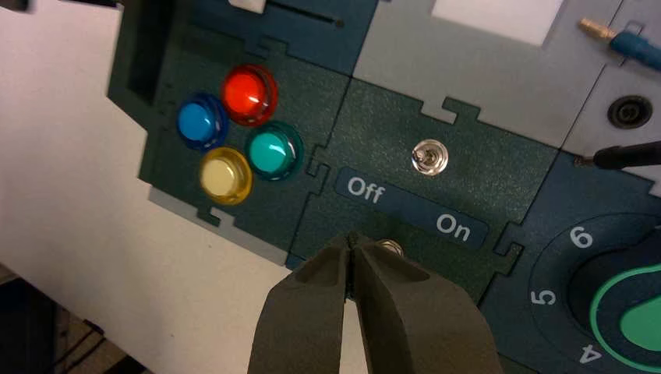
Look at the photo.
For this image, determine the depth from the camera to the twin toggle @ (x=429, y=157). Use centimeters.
~15.8 cm
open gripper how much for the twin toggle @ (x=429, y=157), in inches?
~0.7 in
